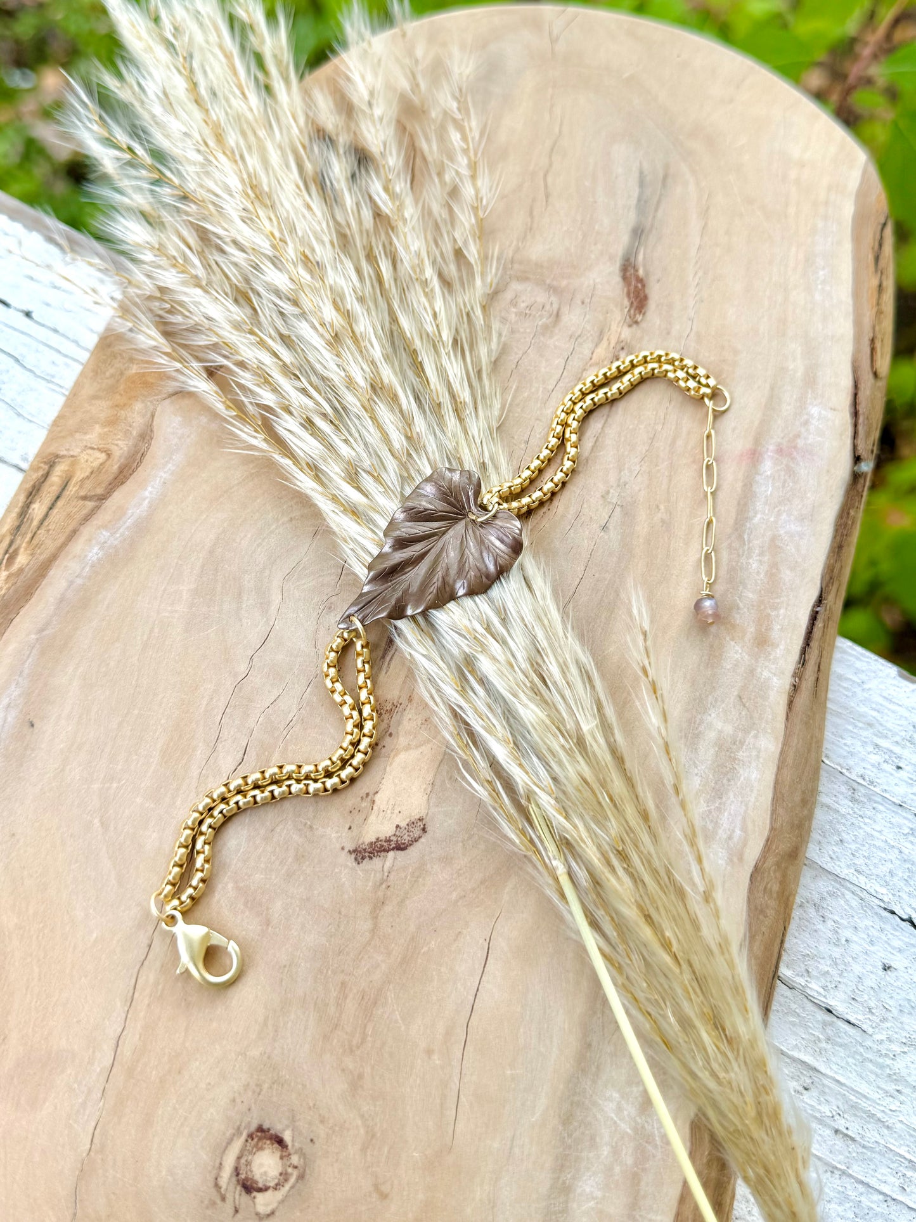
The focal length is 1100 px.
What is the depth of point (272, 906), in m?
0.179
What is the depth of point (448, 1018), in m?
0.173
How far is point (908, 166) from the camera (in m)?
0.237
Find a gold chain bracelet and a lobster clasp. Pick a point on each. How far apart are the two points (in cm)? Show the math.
Gold chain bracelet: pixel (419, 597), depth ≈ 18.4 cm
Lobster clasp: pixel (199, 947), depth ≈ 17.2 cm
Difference in the image plane ≈ 6.5 cm
Depth difference = 18.4 − 17.2 = 1.2 cm
Distance = √(difference in the image plane² + depth difference²) = √(6.5² + 1.2²) = 6.6 cm
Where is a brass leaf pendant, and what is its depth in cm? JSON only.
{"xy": [437, 550], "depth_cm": 18.6}
